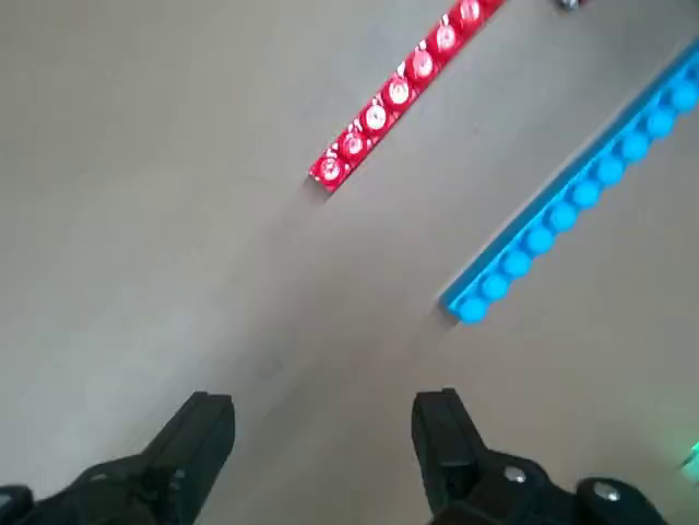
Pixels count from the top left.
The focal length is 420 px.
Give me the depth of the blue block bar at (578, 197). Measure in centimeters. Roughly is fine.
About 41 centimeters from the camera.
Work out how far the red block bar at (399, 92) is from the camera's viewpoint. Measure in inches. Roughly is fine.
16 inches.
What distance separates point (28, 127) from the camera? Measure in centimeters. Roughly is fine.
That's 42 centimeters.
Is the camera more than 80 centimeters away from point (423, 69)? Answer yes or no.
no
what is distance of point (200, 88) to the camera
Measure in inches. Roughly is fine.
Estimated at 16 inches.
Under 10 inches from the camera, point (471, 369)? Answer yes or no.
no
